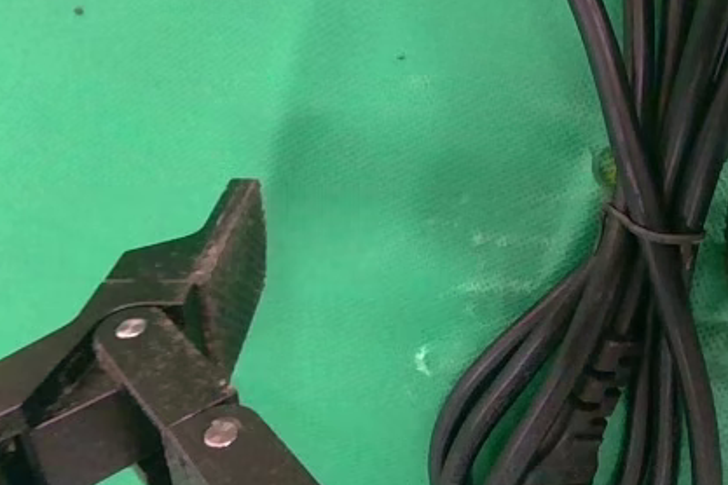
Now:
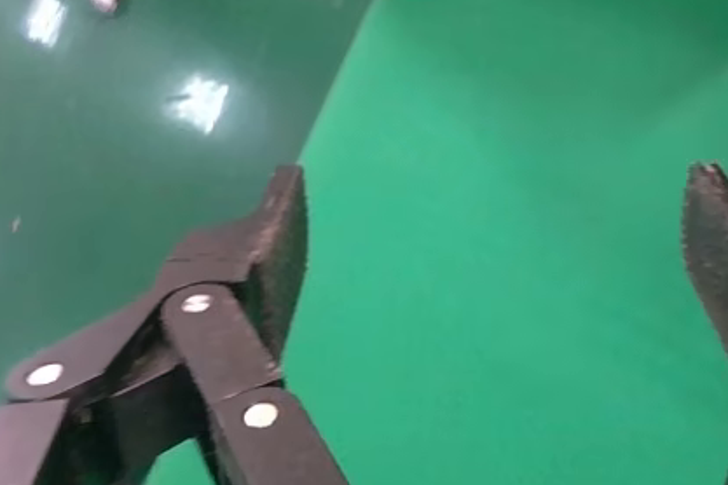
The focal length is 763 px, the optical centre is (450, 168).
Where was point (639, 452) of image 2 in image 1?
[42, 287]
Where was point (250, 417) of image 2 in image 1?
on the gripper
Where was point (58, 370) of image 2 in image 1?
on the gripper
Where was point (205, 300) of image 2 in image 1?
on the gripper
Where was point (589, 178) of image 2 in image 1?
out of view
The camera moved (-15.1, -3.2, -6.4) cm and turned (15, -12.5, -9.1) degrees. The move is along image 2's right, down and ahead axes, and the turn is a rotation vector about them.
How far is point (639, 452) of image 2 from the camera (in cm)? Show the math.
Match in image 1: (42, 287)
Lens distortion: small
Corrected for the turn = (42, 287) rotated by (-15, 12.5, 9.1) degrees = (190, 430)
Shift in x = 190 - 639 = -449 px
Pixels from centre = 190 - 450 = -260 px
Depth = (focal length × move right - pixels from centre × move ahead) / shift = (763 × (-15.1) - (-260) × (-6.4)) / (-449) = (-11521.3 - 1664) / (-449) = -13185.3 / (-449) = 29.4 cm
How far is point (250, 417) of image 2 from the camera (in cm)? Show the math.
Match in image 1: it moves with the camera, so can't triangulate
Depth ≈ 8.9 cm
